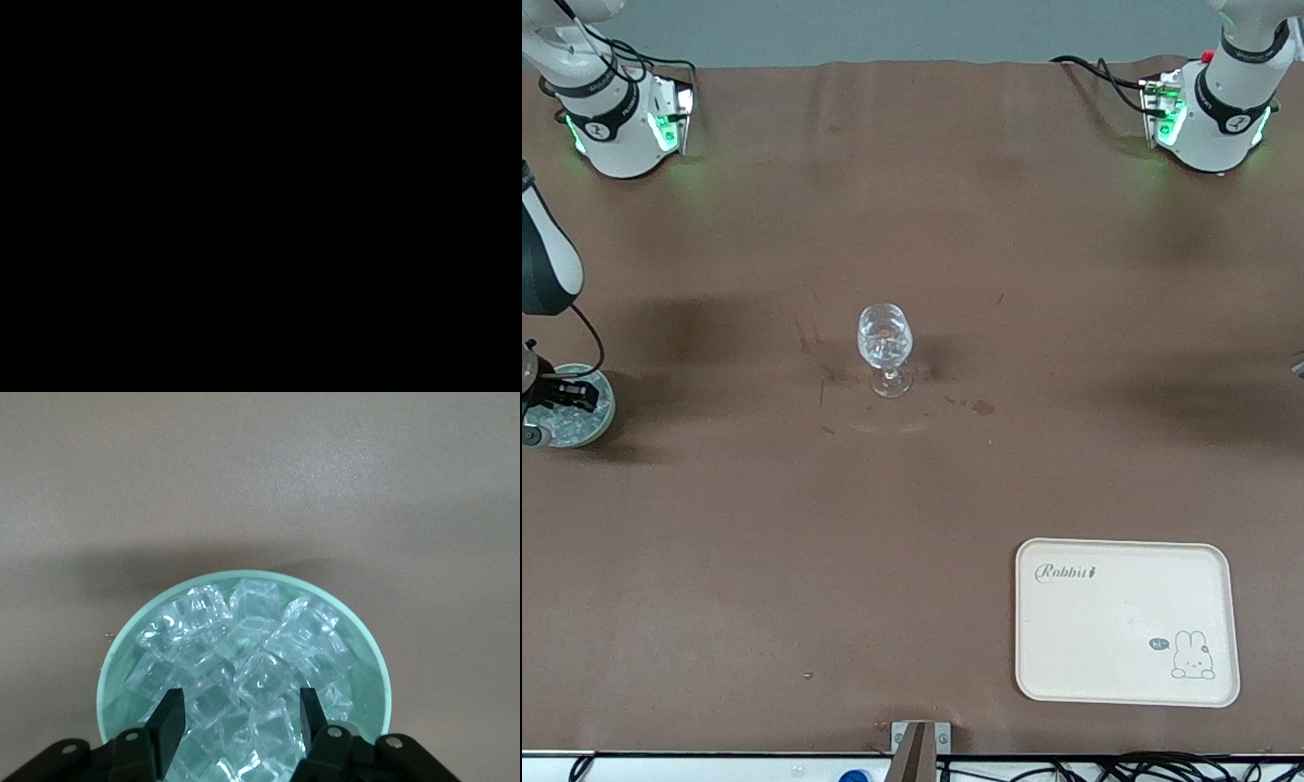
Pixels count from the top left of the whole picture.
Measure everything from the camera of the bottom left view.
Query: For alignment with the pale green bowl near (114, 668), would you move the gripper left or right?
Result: left
